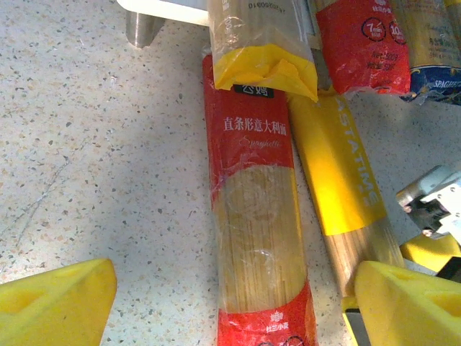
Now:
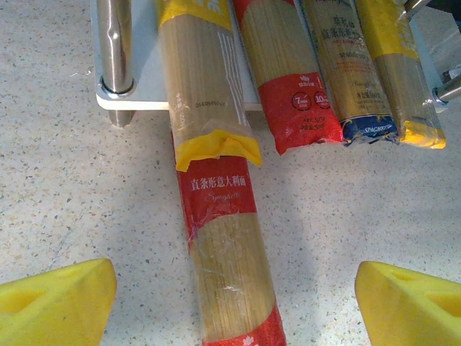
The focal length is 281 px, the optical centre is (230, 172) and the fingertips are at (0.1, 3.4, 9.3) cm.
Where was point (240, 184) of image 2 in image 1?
[281, 132]
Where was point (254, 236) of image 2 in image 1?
[291, 195]
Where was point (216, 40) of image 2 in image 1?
out of view
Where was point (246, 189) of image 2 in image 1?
[287, 140]
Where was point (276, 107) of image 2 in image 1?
[342, 33]
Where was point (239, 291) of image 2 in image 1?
[271, 256]
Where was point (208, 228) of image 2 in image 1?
[239, 177]
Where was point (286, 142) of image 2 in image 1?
[349, 79]
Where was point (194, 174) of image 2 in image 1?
[228, 110]
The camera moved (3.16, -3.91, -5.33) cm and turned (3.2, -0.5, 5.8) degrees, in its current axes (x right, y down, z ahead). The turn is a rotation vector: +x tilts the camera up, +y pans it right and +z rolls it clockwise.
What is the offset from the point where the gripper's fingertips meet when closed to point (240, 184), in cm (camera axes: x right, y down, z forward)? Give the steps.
In image 1: (281, 132)
Lens distortion: small
With the camera's turn undone = (281, 132) rotated by (-3.2, 0.5, -5.8) degrees = (280, 143)
Shift in y = 143 - 184 = -41 px
Pixels from centre = 143 - 172 = -29 px
Depth = (focal length × move down - pixels from centre × move ahead) / shift = (281 × (-3.91) - (-29) × (-5.33)) / (-41) = (-1098.71 - 154.57) / (-41) = -1253.28 / (-41) = 30.6 cm
Right of the camera = (x - centre x) × depth / focal length = (240 - 230) × 30.6 / 281 = 1.1 cm
Down from the camera = (y - centre y) × depth / focal length = (184 - 172) × 30.6 / 281 = 1.3 cm
From the fingertips = (right, down, depth) - fingertips = (1.1, 1.3, 30.6) - (0.1, 3.4, 9.3) = (1.0, -2.1, 21.3) cm
Would the fingertips close on that exact spot? no
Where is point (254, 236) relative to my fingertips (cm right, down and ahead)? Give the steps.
In image 1: (291, 195)
Lens distortion: small
With the camera's turn undone = (291, 195) rotated by (-3.2, 0.5, -5.8) degrees = (297, 204)
Shift in x = 297 - 254 = 43 px
Pixels from centre = 297 - 230 = 67 px
Depth = (focal length × move right - pixels from centre × move ahead) / shift = (281 × 3.16 - 67 × (-5.33)) / 43 = (887.96 - (-357.11)) / 43 = 1245.07 / 43 = 29.0 cm
Right of the camera = (x - centre x) × depth / focal length = (254 - 230) × 29.0 / 281 = 2.5 cm
Down from the camera = (y - centre y) × depth / focal length = (236 - 172) × 29.0 / 281 = 6.6 cm
From the fingertips = (right, down, depth) - fingertips = (2.5, 6.6, 29.0) - (0.1, 3.4, 9.3) = (2.4, 3.2, 19.7) cm
Would the fingertips close on that exact spot? no
